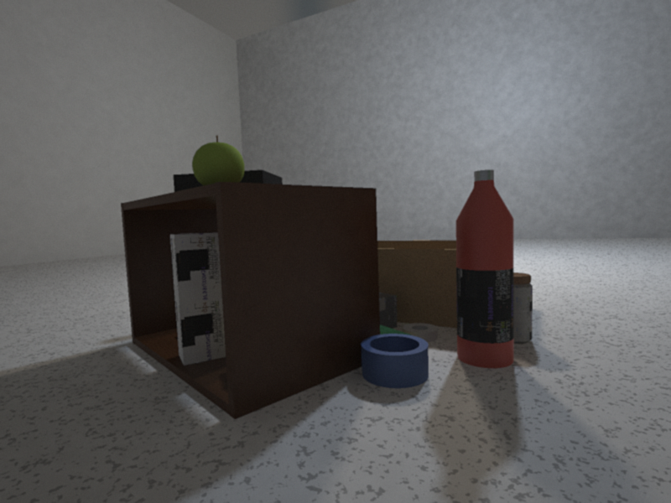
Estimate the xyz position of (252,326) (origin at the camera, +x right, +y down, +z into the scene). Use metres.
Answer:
(-0.105, 0.095, 0.485)

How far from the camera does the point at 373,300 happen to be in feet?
2.098

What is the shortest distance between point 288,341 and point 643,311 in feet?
2.857

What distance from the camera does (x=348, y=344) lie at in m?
0.603

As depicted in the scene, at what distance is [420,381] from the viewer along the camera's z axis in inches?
21.73

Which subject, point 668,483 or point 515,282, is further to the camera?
point 515,282

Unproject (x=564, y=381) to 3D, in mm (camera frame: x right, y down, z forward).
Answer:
(326, 185, 546)

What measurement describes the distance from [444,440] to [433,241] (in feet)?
2.509

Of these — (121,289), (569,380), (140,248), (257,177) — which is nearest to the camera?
(569,380)

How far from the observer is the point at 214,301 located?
63.9 cm

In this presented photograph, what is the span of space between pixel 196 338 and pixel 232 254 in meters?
0.240

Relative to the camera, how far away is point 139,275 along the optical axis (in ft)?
2.601

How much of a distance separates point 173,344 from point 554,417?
0.639m

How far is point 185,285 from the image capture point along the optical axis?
615mm

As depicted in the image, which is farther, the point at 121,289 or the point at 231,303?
the point at 121,289

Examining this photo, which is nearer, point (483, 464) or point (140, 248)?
point (483, 464)

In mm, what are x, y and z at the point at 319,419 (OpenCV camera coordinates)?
(-19, 205, 465)

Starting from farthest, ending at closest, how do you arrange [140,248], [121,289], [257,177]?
[121,289]
[140,248]
[257,177]

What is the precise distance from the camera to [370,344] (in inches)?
23.67

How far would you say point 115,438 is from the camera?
17.38 inches

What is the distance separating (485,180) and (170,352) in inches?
24.21

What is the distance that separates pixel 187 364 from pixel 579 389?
1.908 feet

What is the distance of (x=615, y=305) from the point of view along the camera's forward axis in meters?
0.961
